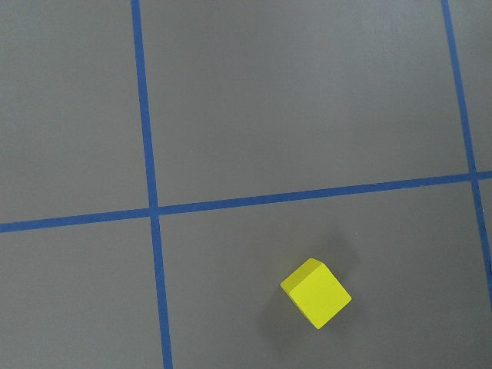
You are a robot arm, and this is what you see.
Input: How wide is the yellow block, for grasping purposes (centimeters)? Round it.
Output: I'd put it at 6 centimetres.
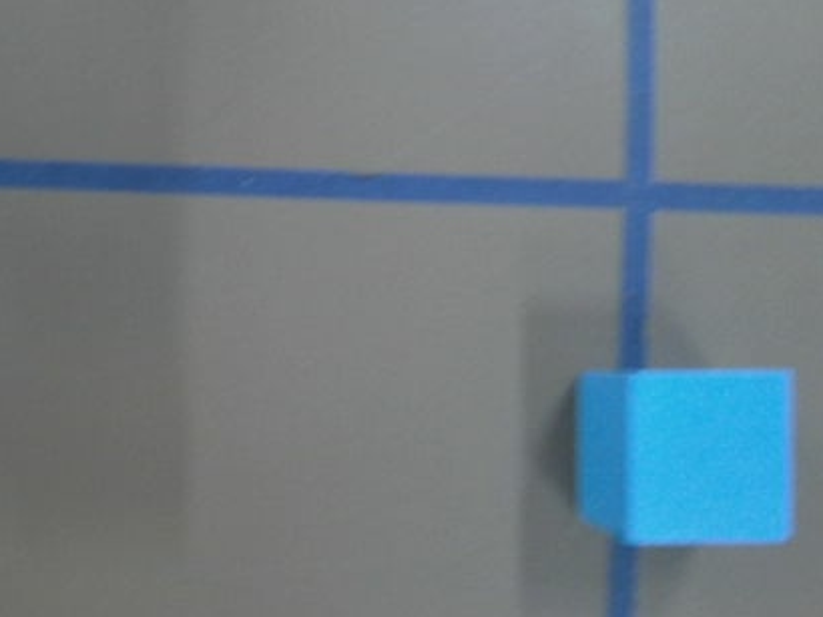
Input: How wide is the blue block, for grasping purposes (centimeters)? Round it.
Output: I'd put it at 6 centimetres.
